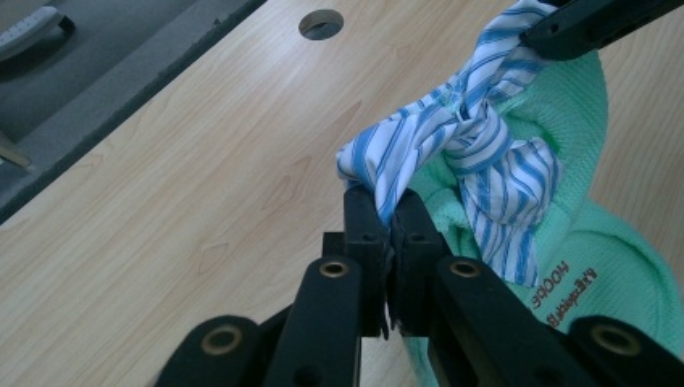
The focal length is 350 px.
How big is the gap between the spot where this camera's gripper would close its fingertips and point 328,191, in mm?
174

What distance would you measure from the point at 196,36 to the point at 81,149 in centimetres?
52.2

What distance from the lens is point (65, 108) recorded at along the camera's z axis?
1.14 m

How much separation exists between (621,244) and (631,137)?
102 millimetres

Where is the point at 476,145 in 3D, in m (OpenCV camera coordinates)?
(0.040, -0.014, 0.104)

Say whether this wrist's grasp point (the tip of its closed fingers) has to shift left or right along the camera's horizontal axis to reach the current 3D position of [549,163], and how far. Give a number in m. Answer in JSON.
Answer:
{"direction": "right", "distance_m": 0.064}

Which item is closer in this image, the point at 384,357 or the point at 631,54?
the point at 384,357

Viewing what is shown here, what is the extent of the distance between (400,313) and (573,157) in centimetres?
11.1

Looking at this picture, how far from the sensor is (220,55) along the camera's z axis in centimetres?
37.3

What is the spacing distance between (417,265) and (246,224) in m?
0.23

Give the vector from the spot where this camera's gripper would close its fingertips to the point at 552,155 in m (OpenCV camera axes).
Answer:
(0.067, -0.021, 0.013)

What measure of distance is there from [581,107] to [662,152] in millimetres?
193

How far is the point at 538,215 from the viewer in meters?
0.13

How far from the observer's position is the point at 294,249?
0.27 m

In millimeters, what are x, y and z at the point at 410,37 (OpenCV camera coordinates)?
(68, -155, 347)

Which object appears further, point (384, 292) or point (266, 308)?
point (266, 308)

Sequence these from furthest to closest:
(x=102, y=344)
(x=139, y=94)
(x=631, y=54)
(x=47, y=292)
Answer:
(x=139, y=94), (x=631, y=54), (x=47, y=292), (x=102, y=344)

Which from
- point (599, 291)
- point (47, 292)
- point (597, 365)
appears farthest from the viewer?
point (47, 292)

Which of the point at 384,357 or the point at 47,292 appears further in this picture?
the point at 47,292

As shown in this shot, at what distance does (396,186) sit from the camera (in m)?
0.09

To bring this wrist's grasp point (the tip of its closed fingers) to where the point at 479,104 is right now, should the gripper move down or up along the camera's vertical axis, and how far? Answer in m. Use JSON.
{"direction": "up", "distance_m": 0.034}

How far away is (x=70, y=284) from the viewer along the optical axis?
28.1cm

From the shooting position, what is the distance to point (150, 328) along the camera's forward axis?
0.843ft

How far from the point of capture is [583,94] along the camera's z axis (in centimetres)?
13.8

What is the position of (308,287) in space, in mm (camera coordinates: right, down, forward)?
(-6, 18, 66)

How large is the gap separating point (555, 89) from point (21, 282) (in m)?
0.40

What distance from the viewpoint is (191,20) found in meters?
1.25
